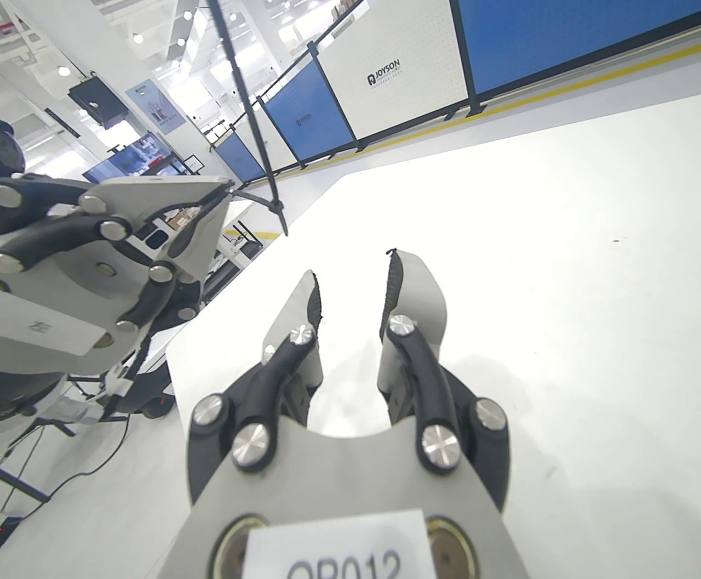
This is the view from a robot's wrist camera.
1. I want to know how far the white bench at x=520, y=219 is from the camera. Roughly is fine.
261 millimeters.
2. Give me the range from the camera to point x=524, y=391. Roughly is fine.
163 millimeters.
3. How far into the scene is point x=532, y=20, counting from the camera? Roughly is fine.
1547 millimeters.
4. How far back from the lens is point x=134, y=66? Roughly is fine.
3817 millimeters.
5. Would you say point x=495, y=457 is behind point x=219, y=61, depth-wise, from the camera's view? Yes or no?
No.
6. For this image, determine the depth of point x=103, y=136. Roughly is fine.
4035 millimeters.
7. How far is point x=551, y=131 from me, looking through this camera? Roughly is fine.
337 millimeters.
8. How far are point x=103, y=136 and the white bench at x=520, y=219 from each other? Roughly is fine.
6235 millimeters.
